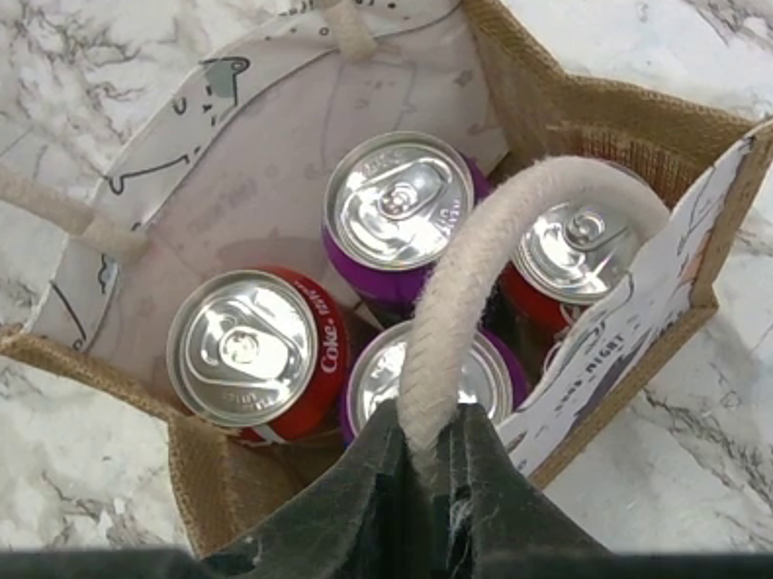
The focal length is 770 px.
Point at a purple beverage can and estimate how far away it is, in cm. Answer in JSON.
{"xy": [404, 190], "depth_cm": 27.4}
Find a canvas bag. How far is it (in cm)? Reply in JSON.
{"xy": [212, 190], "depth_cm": 29.3}
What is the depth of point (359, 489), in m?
0.096
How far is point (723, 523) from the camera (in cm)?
33.9
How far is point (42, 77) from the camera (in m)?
0.454
